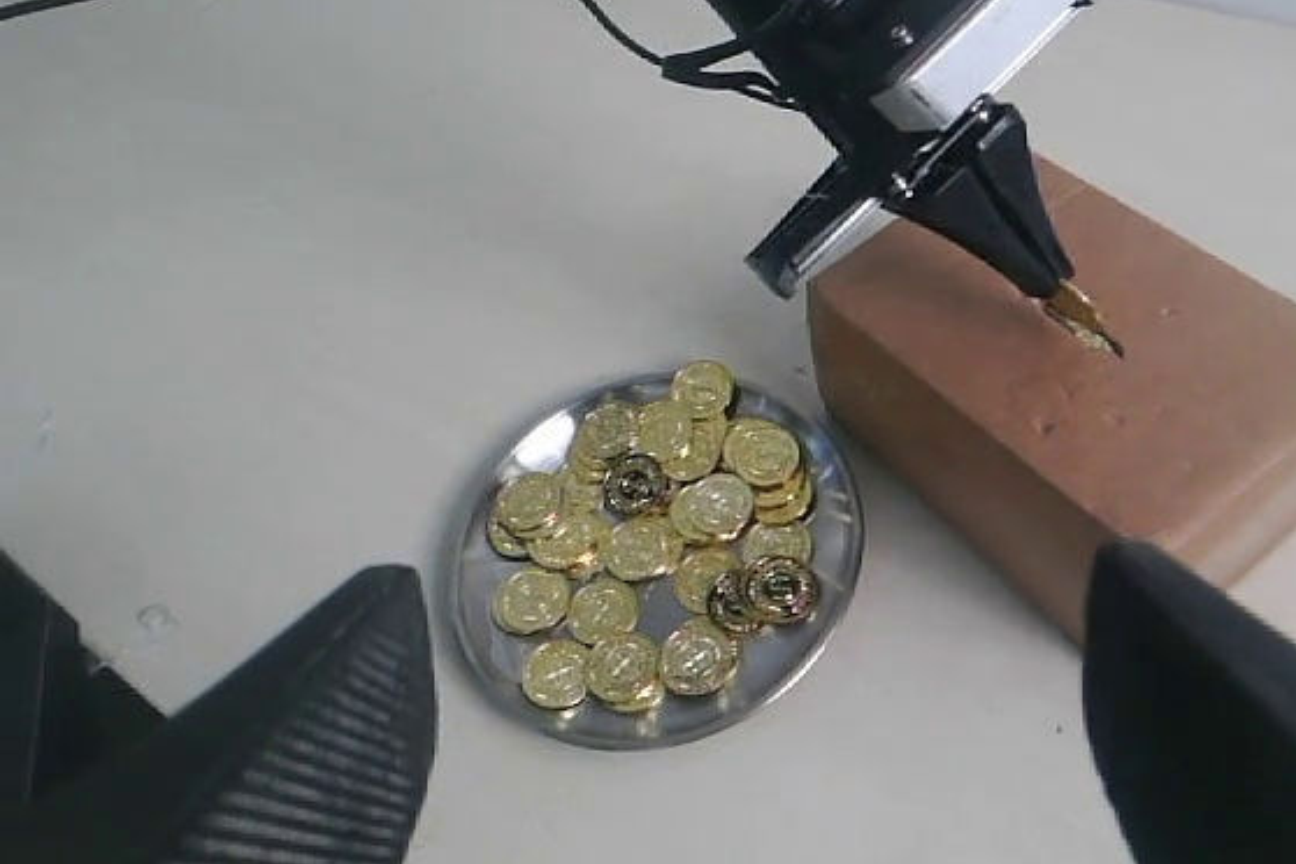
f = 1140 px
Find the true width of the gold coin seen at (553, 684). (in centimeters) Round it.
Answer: I'd say 3 centimeters.
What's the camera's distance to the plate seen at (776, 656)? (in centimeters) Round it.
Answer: 52 centimeters.
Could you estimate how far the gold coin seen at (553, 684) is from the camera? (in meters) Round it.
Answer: The camera is 0.52 meters from the gold coin seen at (553, 684).
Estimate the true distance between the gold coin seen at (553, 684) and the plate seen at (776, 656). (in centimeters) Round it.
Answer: Looks like 10 centimeters.
